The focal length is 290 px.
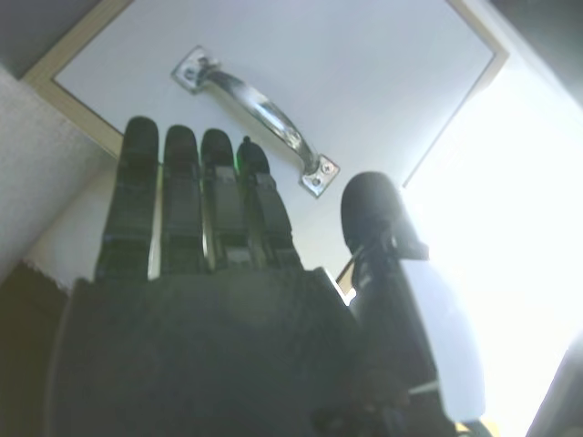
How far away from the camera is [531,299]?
52.1 centimetres

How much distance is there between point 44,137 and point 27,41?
90 millimetres

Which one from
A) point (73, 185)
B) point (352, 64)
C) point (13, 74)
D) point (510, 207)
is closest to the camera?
point (13, 74)

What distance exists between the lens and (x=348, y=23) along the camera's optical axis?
0.23 m

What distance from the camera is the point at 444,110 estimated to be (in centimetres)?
25.1

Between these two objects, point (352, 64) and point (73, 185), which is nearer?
point (352, 64)

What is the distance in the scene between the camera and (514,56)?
0.51m

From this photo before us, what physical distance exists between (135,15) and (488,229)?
0.57 m

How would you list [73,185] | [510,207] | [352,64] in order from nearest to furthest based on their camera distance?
1. [352,64]
2. [73,185]
3. [510,207]

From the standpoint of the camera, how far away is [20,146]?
214mm

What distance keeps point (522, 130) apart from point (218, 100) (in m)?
0.57

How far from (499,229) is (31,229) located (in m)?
0.69

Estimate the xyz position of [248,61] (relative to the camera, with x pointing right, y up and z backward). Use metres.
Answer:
(-0.034, 0.131, -0.216)

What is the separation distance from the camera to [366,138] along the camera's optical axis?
0.24 m

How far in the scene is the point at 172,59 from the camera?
20.5cm

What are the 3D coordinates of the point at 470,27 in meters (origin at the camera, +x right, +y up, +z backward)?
(0.164, 0.191, -0.255)

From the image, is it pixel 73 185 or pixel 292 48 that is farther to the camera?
pixel 73 185

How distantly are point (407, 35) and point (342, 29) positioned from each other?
0.194ft

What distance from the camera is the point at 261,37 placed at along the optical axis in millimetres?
218

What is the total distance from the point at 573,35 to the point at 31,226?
1012 millimetres

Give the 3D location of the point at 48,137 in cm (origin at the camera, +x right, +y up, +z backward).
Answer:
(-20.8, 8.2, -23.6)

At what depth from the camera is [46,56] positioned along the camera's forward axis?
180 millimetres

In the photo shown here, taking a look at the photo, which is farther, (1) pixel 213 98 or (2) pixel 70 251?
(2) pixel 70 251
